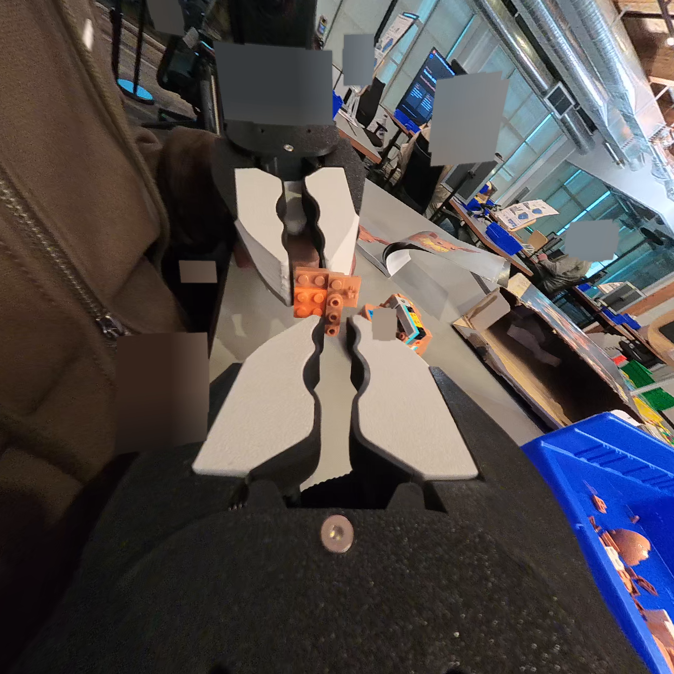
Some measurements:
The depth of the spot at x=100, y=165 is 5 inches.
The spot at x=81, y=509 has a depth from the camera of 5 inches.
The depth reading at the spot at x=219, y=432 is 3 inches.
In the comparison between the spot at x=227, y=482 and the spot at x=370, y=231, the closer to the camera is the spot at x=227, y=482.
